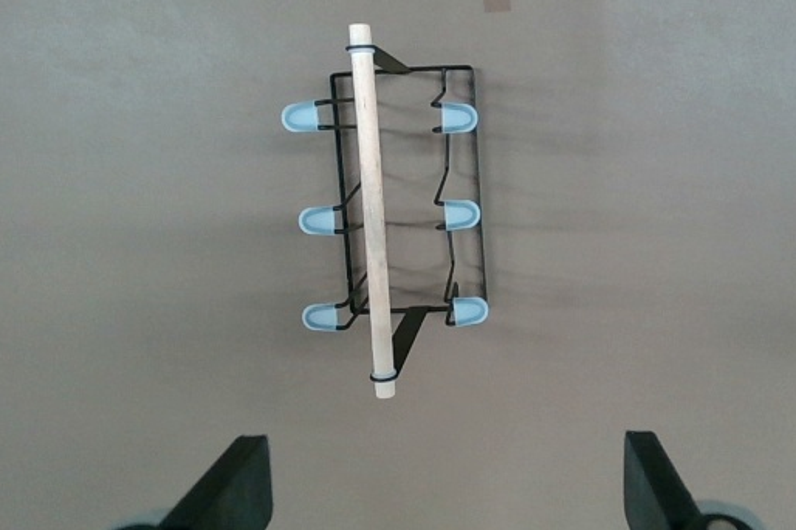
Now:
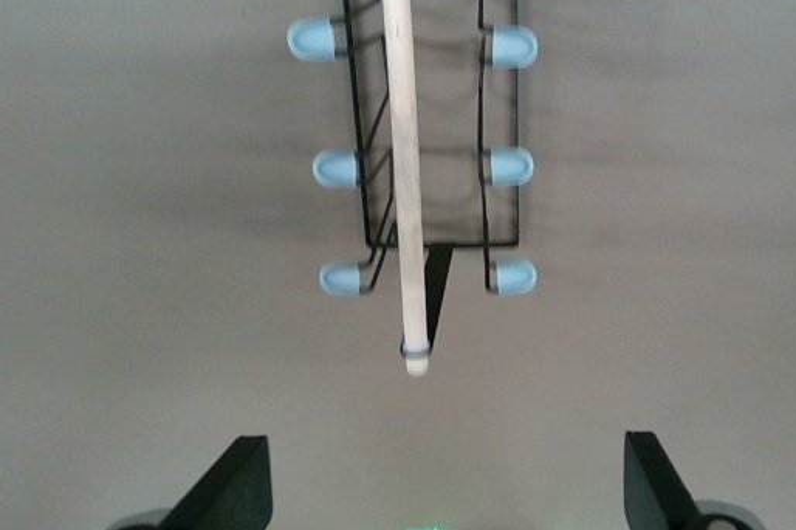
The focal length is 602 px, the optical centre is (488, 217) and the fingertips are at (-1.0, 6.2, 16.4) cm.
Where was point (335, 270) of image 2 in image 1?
[315, 310]
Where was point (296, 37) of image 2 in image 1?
[288, 116]
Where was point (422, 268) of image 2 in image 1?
[387, 300]
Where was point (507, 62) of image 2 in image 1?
[453, 129]
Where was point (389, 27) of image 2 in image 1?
[358, 101]
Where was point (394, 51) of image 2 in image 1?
[362, 119]
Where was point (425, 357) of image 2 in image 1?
[392, 381]
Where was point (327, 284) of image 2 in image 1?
[309, 322]
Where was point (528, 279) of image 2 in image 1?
[482, 313]
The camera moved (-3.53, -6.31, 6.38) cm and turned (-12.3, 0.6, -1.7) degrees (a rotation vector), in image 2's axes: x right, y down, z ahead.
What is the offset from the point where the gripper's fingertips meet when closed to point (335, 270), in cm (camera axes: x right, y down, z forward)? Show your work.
Match in image 1: (315, 310)
Lens distortion: small
Corrected for the turn = (315, 310) rotated by (12.3, -0.6, 1.7) degrees = (309, 175)
Parallax in y = 175 - 270 = -95 px
Pixels from centre = 175 - 217 = -42 px
Depth = (focal length × move down - pixels from centre × move ahead) / parallax = (602 × (-6.31) - (-42) × 6.38) / (-95) = (-3798.62 - (-267.96)) / (-95) = -3530.66 / (-95) = 37.2 cm
Right of the camera = (x - centre x) × depth / focal length = (335 - 488) × 37.2 / 602 = -9.5 cm
Down from the camera = (y - centre y) × depth / focal length = (270 - 217) × 37.2 / 602 = 3.3 cm
From the fingertips = (right, down, depth) - fingertips = (-9.5, 3.3, 37.2) - (-1.0, 6.2, 16.4) = (-8.5, -2.9, 20.8) cm
Between the fingers? no
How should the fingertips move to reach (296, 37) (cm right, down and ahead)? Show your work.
Match in image 1: (288, 116)
Lens distortion: small
Corrected for the turn = (288, 116) rotated by (12.3, -0.6, 1.7) degrees = (273, -31)
Parallax in y = -31 - 37 = -68 px
Pixels from centre = -31 - 217 = -248 px
Depth = (focal length × move down - pixels from centre × move ahead) / parallax = (602 × (-6.31) - (-248) × 6.38) / (-68) = (-3798.62 - (-1582.24)) / (-68) = -2216.38 / (-68) = 32.6 cm
Right of the camera = (x - centre x) × depth / focal length = (296 - 488) × 32.6 / 602 = -10.4 cm
Down from the camera = (y - centre y) × depth / focal length = (37 - 217) × 32.6 / 602 = -9.7 cm
From the fingertips = (right, down, depth) - fingertips = (-10.4, -9.7, 32.6) - (-1.0, 6.2, 16.4) = (-9.4, -15.9, 16.2) cm
Between the fingers? no
